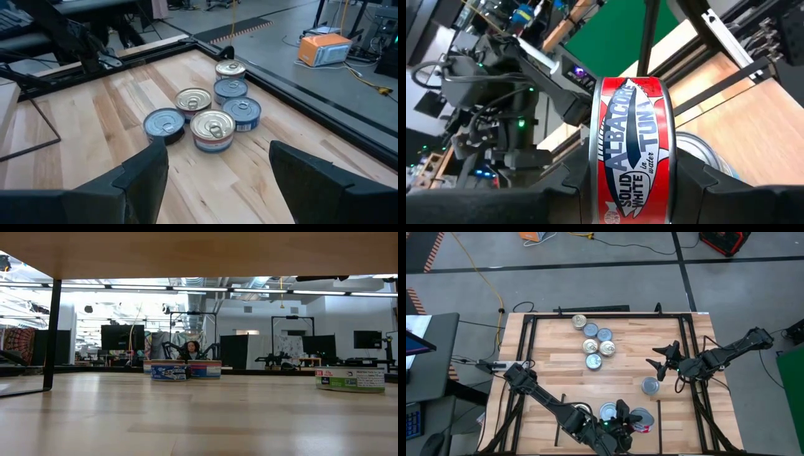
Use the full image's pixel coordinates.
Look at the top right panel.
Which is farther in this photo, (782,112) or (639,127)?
(782,112)

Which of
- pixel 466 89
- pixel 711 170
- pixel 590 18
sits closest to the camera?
pixel 711 170

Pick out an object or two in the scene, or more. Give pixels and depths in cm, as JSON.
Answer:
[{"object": "red-sided tuna can", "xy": [633, 149], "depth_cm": 7.7}]

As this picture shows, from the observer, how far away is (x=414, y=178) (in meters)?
2.901

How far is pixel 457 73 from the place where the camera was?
0.864 ft

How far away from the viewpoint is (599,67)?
1.887 meters

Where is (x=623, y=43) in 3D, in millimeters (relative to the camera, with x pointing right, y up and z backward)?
(141, 589, -1677)

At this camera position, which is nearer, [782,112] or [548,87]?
[782,112]

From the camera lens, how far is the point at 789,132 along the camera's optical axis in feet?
0.573

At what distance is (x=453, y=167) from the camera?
316.7 cm

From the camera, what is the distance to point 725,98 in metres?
0.230

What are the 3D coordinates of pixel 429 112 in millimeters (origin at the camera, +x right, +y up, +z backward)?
(-2919, 17, -3271)

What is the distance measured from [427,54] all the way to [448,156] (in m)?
2.562

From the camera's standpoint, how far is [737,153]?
0.645 ft

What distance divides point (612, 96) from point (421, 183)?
389.8 cm

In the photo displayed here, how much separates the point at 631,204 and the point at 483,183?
3.989 metres

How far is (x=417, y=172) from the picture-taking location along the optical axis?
2.985 m

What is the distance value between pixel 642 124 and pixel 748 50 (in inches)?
19.20
